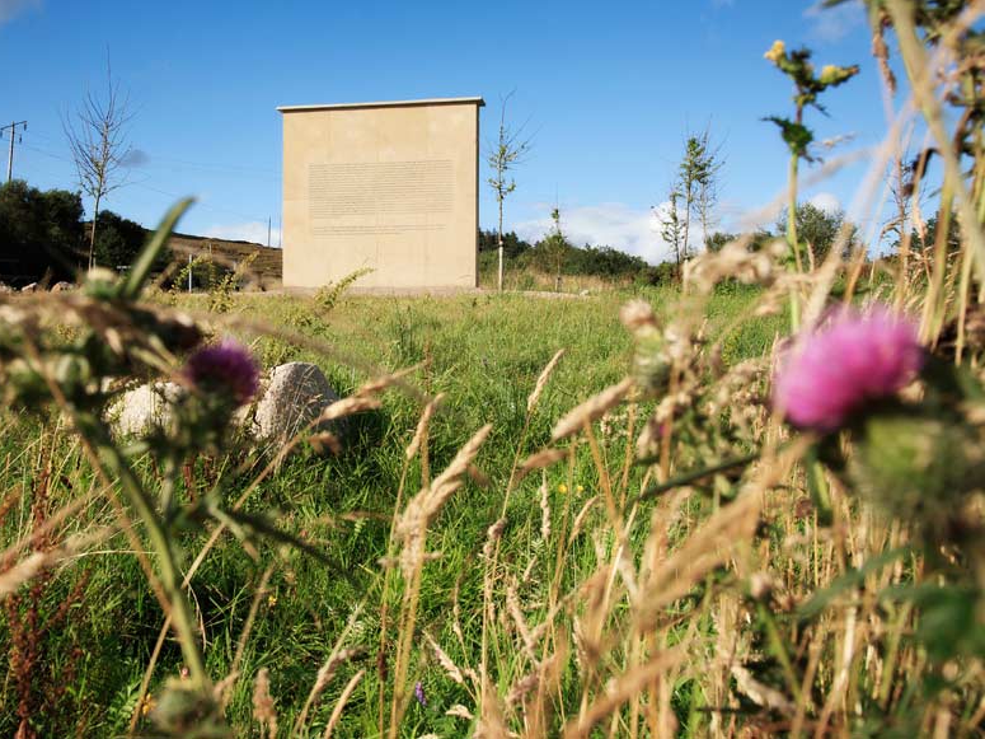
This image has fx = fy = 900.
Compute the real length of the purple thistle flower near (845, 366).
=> 43mm
